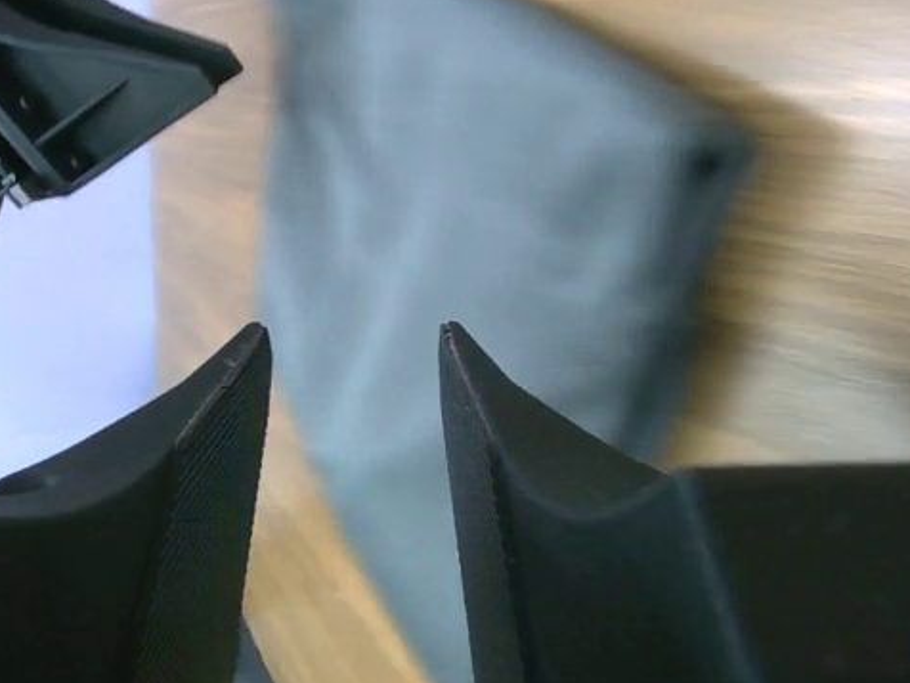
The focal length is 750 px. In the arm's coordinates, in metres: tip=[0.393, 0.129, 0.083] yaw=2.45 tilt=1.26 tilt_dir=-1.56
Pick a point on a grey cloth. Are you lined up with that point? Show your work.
Grey cloth: at (488, 171)
Where the gripper would land if lowered straight down: (630, 307)
Offset right in the picture ≈ -0.060 m
Offset up in the picture ≈ 0.035 m
Picture right, in the arm's axes = (cos(yaw), sin(yaw)) = (cos(2.45), sin(2.45)) = (-0.770, 0.638)
Picture up, in the arm's axes = (-sin(yaw), cos(yaw)) = (-0.638, -0.770)
Move = offset right × picture right + offset up × picture up = -0.060 × (-0.770, 0.638) + 0.035 × (-0.638, -0.770) = (0.024, -0.065) m
New position = tip + move = (0.393, 0.129) + (0.024, -0.065) = (0.417, 0.064) m
Distance to move = √(0.024² + (-0.065)²) = 0.069 m
Lined up (within 0.02 m)? 0.069 ≥ 0.02, so no
